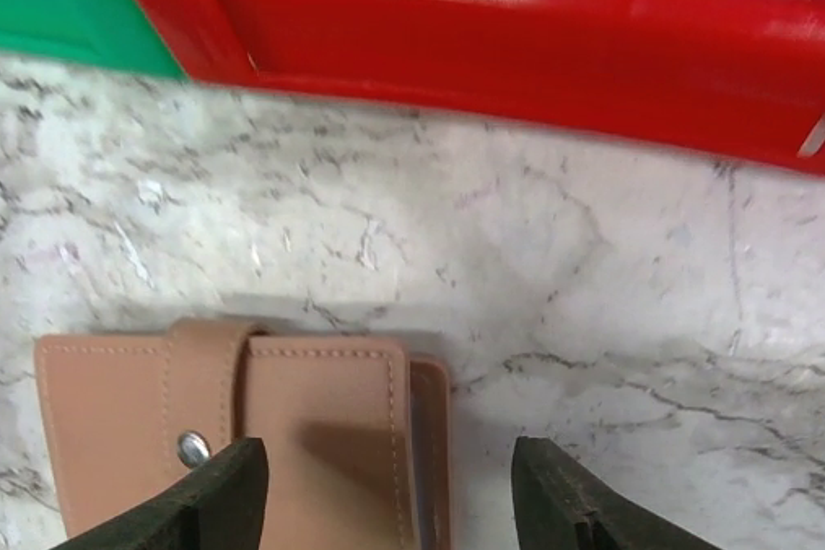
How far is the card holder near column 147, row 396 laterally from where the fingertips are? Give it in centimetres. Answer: 6.0 cm to the left, approximately.
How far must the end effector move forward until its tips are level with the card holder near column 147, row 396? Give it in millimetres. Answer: Approx. 23 mm.
